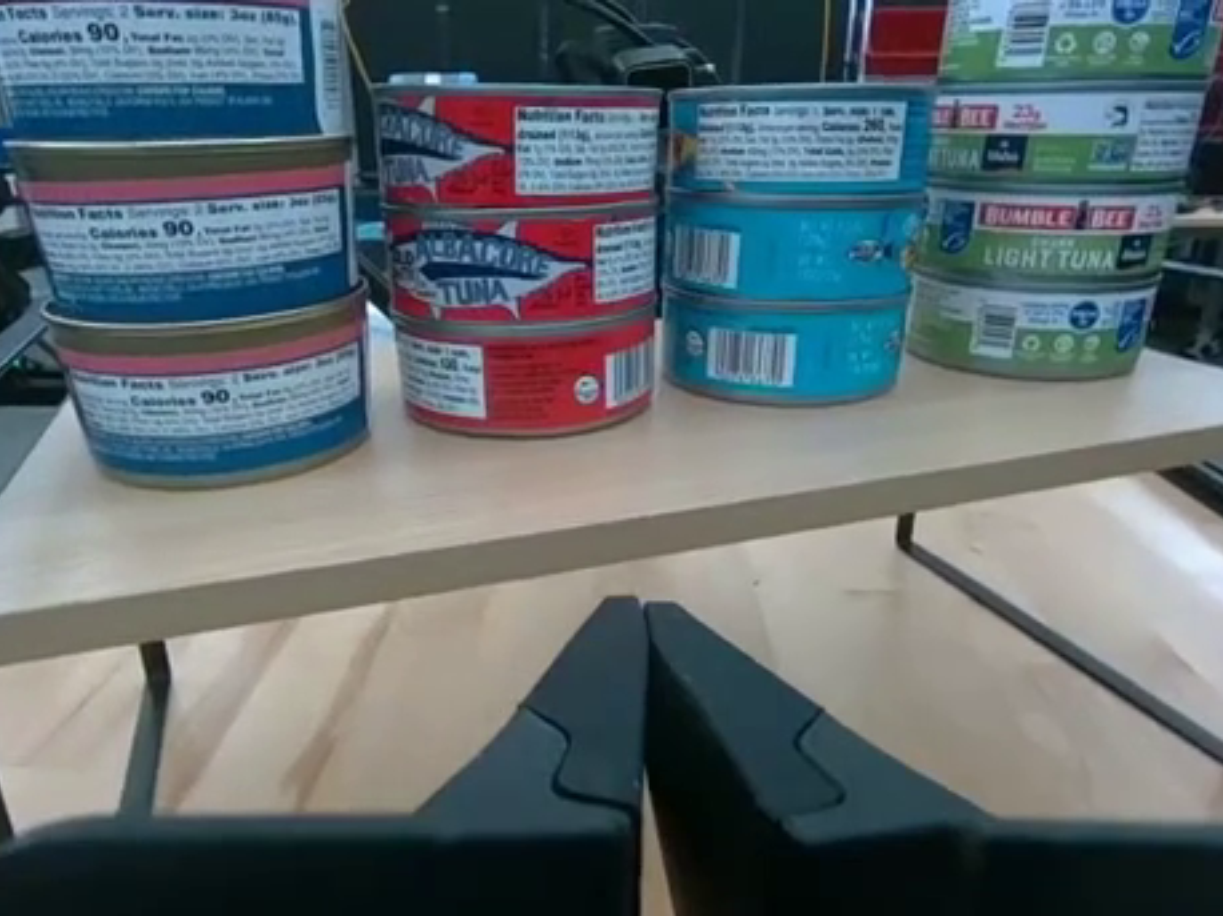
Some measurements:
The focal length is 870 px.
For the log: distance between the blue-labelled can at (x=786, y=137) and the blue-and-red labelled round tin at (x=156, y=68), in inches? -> approx. 6 inches
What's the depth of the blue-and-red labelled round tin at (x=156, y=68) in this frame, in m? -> approx. 0.19 metres
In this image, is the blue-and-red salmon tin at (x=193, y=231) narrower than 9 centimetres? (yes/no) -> yes
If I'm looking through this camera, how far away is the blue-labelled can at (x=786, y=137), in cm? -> approx. 25 centimetres
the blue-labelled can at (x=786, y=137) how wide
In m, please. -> approx. 0.03 metres
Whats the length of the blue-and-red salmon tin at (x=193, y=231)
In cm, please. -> approx. 7 centimetres
